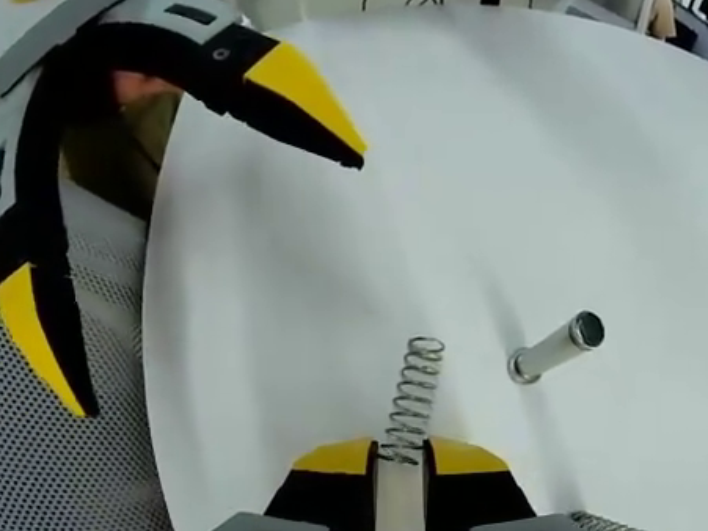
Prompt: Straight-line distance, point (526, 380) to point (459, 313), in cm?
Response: 4.2 cm

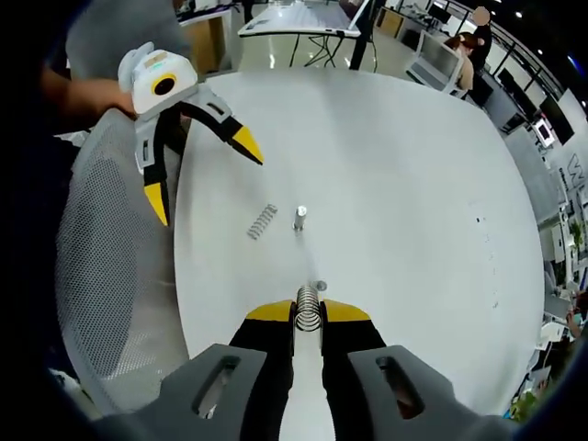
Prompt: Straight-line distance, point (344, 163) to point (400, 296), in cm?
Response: 22.6 cm

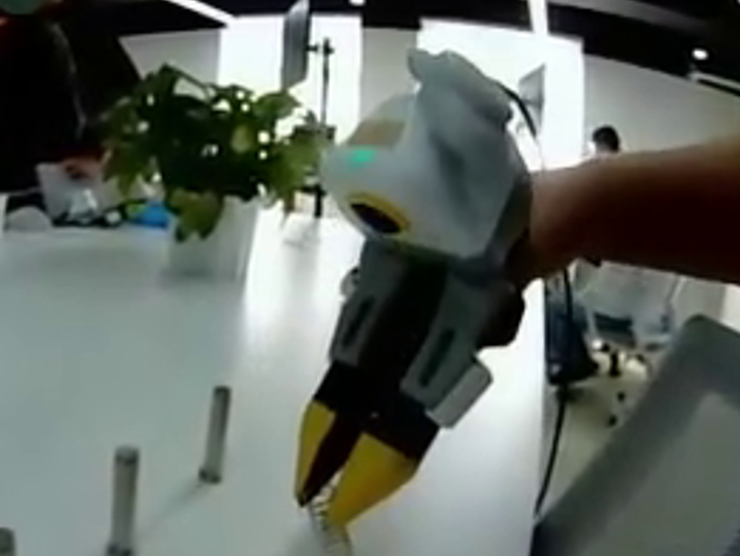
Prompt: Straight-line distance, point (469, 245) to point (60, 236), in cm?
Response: 113.6 cm

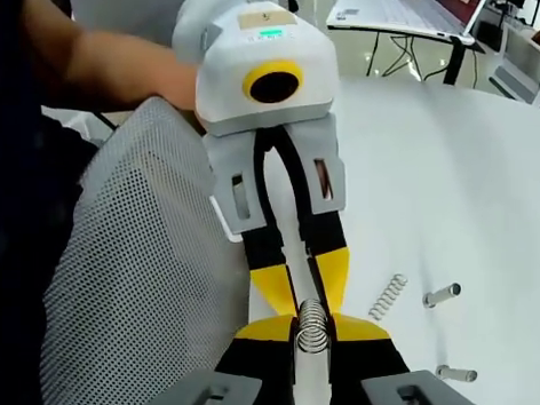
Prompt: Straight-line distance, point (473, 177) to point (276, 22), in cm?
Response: 34.6 cm

